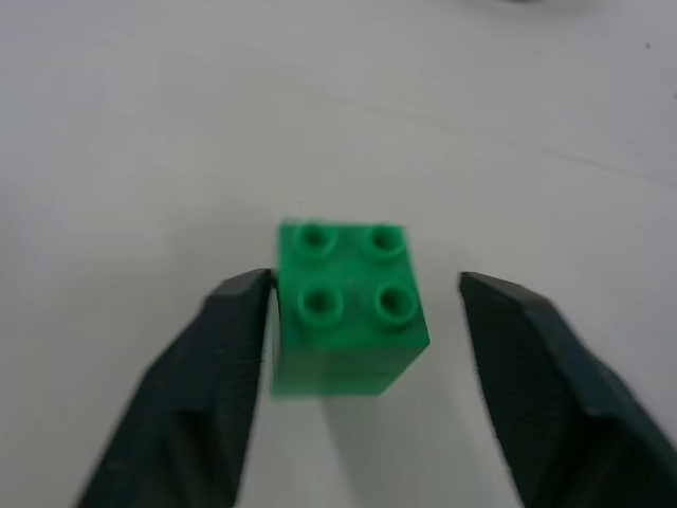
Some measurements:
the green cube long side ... 4.4 centimetres
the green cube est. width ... 3.0 centimetres
